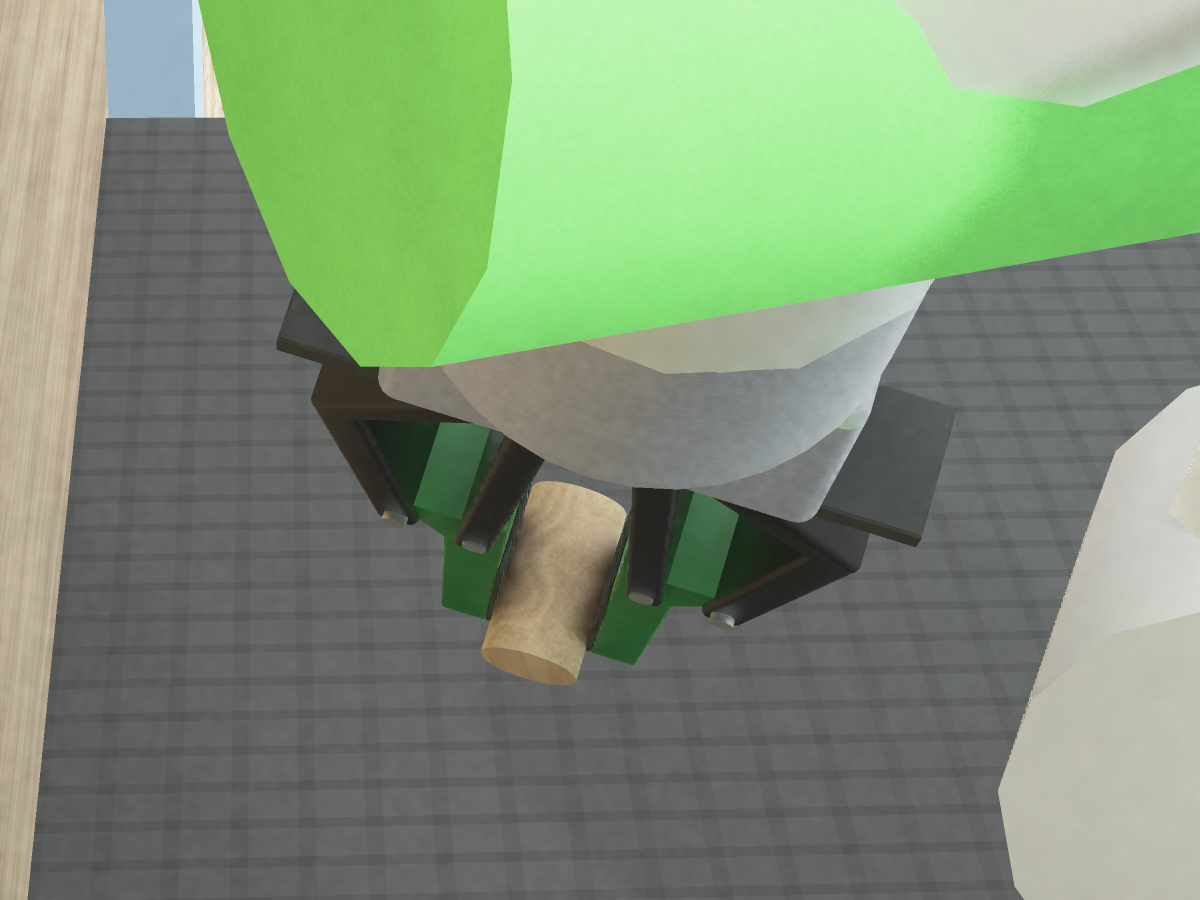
The range from the camera to the cylinder at [553, 583] is 69 centimeters.
In terms of distance to the camera, between the spot at [1012, 831] and the spot at [267, 355] the larger belongs to the spot at [267, 355].
Seen from the camera, the spot at [694, 333] lies at a depth of 44 centimeters.
Comparing how far the spot at [682, 326] and the spot at [298, 644] are from the camera, the farther is the spot at [298, 644].
The distance of the spot at [298, 644] from the spot at [1043, 797] is about 33 centimeters.
From the look of it, the spot at [1043, 797] is 67 centimeters from the camera.
The 3D distance between the spot at [267, 355] and the cylinder at [553, 583] comes to 43 centimeters.
Measured point to point, the spot at [1012, 831] and the spot at [682, 326] are 27 centimeters apart.
